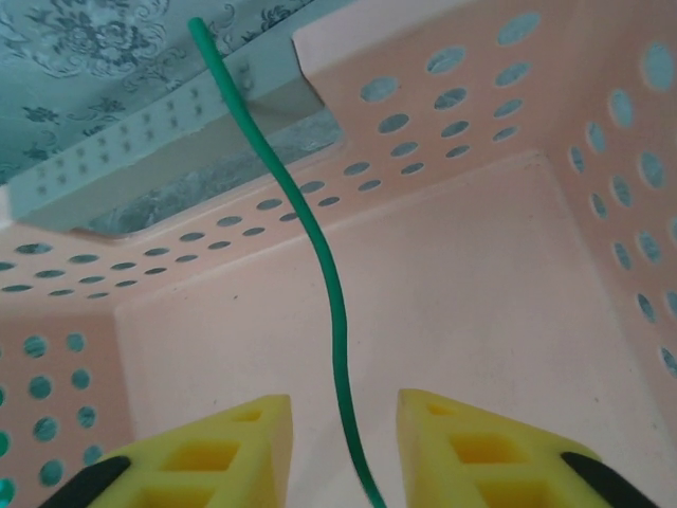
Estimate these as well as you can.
The image puts the point at (x=524, y=188) at a depth of 0.14 m.
The point at (x=524, y=188) lies at a distance from the point at (x=127, y=239) of about 0.13 m.
distance from the point at (x=318, y=213) to the point at (x=651, y=468) is roughly 0.13 m
